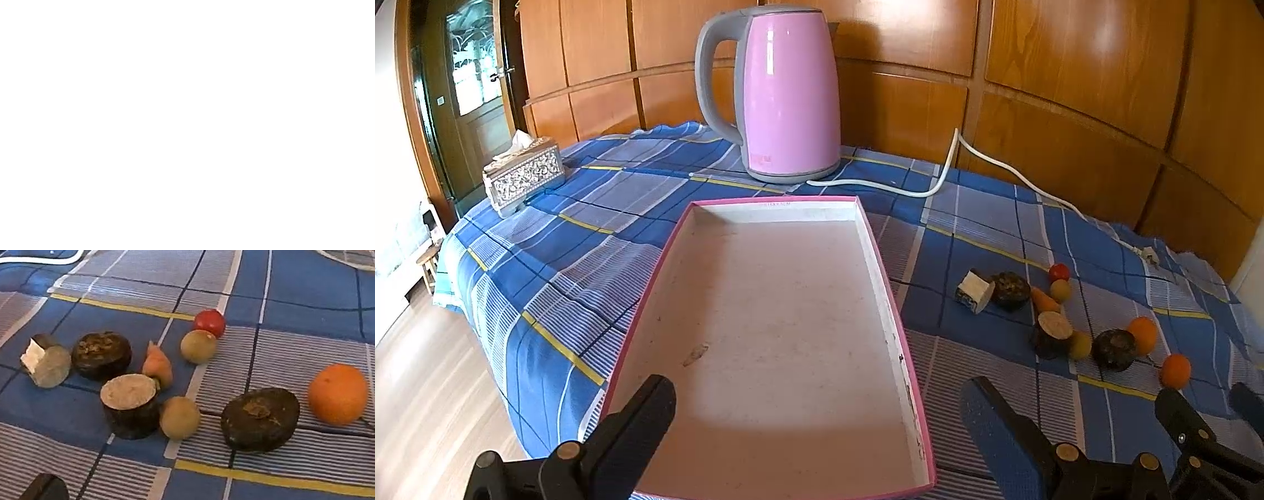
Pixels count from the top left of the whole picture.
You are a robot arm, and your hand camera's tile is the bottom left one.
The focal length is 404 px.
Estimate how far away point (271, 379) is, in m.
0.30
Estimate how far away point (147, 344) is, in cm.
32.0
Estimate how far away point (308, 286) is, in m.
0.40
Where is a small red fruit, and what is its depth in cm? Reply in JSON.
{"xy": [209, 323], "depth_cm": 32.0}
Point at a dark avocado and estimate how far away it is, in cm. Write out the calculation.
Location: (261, 420)
Edge pixels: (220, 420), (298, 420)
Apparent span = 298 - 220 = 78 px
Actual span: about 4.6 cm
Distance from the camera = focal length * actual span / apparent span = 404 * 4.6 / 78 = 23.8 cm
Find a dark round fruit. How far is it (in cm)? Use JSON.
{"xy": [102, 354], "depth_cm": 27.5}
